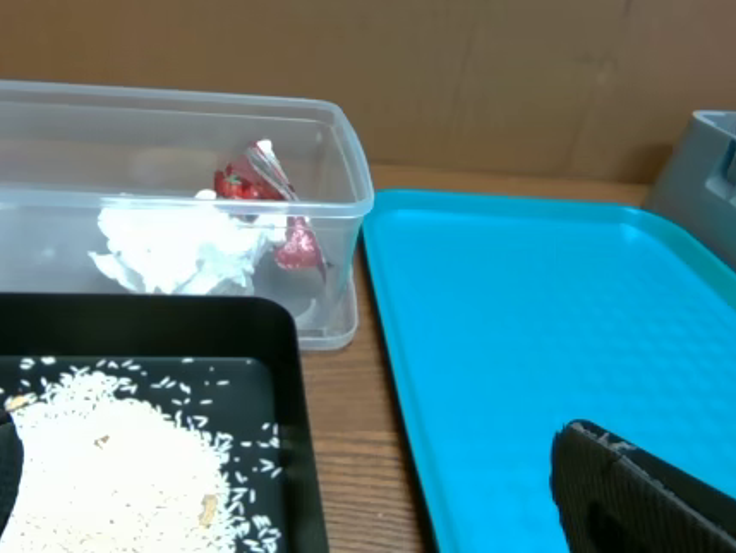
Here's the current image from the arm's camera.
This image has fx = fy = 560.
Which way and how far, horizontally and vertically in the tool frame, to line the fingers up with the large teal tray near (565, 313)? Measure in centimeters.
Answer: 20.3 cm right and 15.2 cm down.
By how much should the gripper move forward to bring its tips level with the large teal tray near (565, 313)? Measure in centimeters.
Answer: 27.5 cm.
